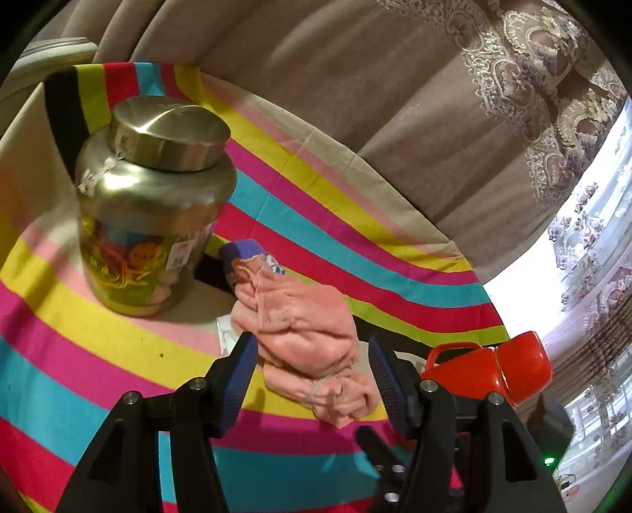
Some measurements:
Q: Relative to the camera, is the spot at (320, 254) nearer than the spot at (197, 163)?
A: No.
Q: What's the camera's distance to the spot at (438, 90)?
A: 31.5 centimeters.
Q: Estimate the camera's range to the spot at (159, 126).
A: 10.4 centimeters.
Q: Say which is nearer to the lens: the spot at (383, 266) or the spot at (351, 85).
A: The spot at (351, 85).
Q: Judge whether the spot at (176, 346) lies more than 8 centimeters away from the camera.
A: Yes.
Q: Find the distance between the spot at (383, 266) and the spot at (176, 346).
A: 46.4 centimeters.
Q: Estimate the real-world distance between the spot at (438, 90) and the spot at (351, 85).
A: 16.6 centimeters.
